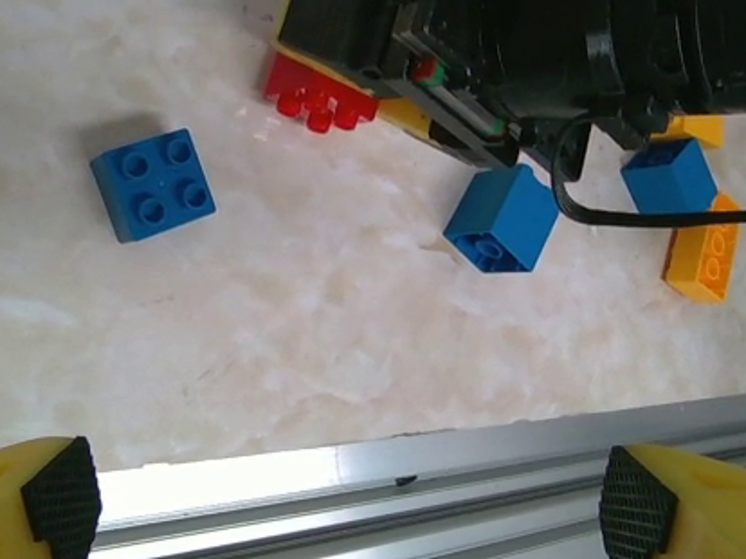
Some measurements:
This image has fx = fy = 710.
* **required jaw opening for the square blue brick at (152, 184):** 35 mm
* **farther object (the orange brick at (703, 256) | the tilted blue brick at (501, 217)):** the orange brick
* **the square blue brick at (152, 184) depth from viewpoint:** 241 mm
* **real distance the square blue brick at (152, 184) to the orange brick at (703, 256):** 325 mm
